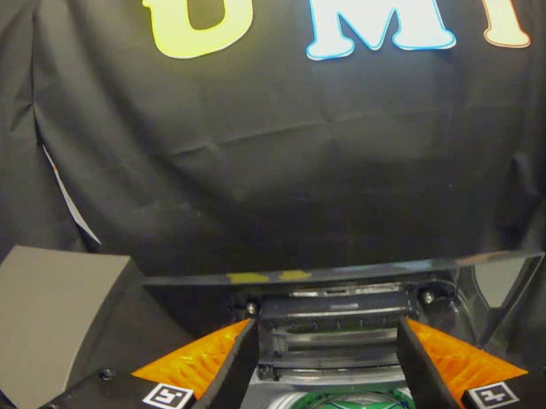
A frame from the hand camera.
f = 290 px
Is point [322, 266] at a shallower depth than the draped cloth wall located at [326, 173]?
no
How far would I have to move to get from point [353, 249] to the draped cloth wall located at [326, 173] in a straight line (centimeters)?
about 30.3 centimeters
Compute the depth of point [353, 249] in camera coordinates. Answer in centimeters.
about 87.0 centimeters
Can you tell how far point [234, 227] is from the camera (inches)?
about 35.1 inches
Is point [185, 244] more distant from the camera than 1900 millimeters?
no
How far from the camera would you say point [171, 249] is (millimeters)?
about 966 millimeters
